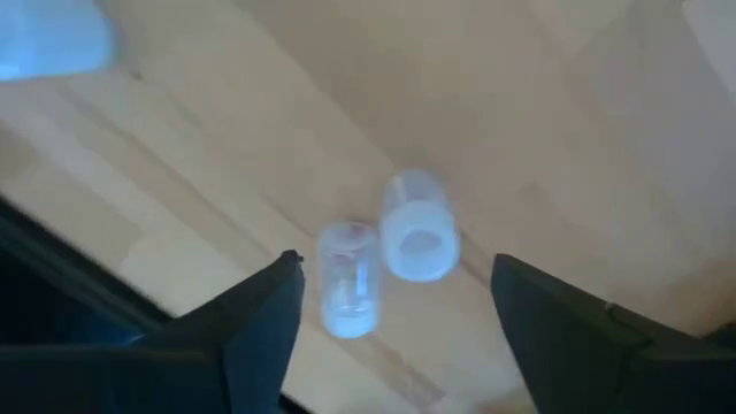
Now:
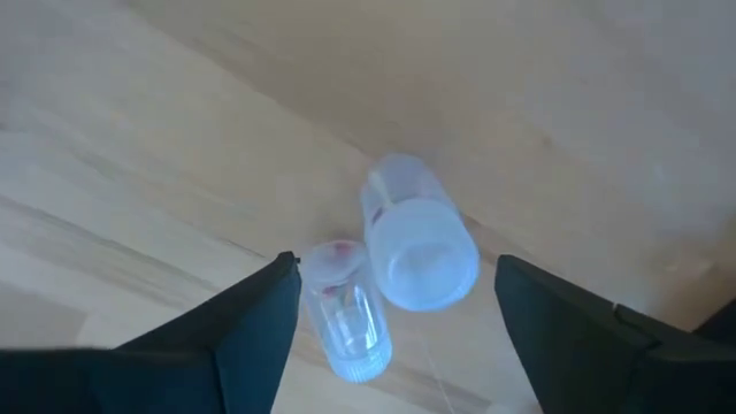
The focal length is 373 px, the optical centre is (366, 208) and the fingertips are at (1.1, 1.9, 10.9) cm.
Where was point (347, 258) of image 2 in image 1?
[360, 236]
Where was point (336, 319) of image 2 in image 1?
[338, 285]
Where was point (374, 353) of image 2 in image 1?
[362, 316]
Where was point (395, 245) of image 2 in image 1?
[402, 231]
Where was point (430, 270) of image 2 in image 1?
[423, 250]
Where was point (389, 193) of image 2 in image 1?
[405, 195]
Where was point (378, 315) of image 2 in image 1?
[374, 285]
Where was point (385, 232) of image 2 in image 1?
[396, 220]
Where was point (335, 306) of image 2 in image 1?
[340, 273]
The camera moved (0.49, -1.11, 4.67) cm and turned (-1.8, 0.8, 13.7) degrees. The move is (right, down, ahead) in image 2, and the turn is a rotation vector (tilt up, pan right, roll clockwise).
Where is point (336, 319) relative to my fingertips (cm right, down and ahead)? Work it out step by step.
Same point in image 1: (338, 285)
Lens distortion: small
Without the rotation = (338, 285) rotated by (1.8, -0.8, -13.7) degrees = (351, 278)
Shift in y = 278 - 319 = -41 px
Pixels from centre = 278 - 208 = 70 px
Depth = (focal length × move down - pixels from centre × move ahead) / shift = (373 × (-1.11) - 70 × 4.67) / (-41) = (-414.03 - 326.9) / (-41) = -740.93 / (-41) = 18.1 cm
Right of the camera = (x - centre x) × depth / focal length = (336 - 366) × 18.1 / 373 = -1.5 cm
Down from the camera = (y - centre y) × depth / focal length = (319 - 208) × 18.1 / 373 = 5.4 cm
From the fingertips = (right, down, depth) - fingertips = (-1.5, 5.4, 18.1) - (1.1, 1.9, 10.9) = (-2.6, 3.5, 7.2) cm
Would the fingertips close on that exact spot? no
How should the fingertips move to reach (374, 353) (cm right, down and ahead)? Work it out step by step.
Same point in image 1: (362, 316)
Lens distortion: small
Without the rotation = (362, 316) rotated by (1.8, -0.8, -13.7) degrees = (381, 302)
Shift in y = 302 - 353 = -51 px
Pixels from centre = 302 - 208 = 94 px
Depth = (focal length × move down - pixels from centre × move ahead) / shift = (373 × (-1.11) - 94 × 4.67) / (-51) = (-414.03 - 438.98) / (-51) = -853.01 / (-51) = 16.7 cm
Right of the camera = (x - centre x) × depth / focal length = (374 - 366) × 16.7 / 373 = 0.4 cm
Down from the camera = (y - centre y) × depth / focal length = (353 - 208) × 16.7 / 373 = 6.5 cm
From the fingertips = (right, down, depth) - fingertips = (0.4, 6.5, 16.7) - (1.1, 1.9, 10.9) = (-0.7, 4.6, 5.8) cm
Would the fingertips close on that exact spot? no
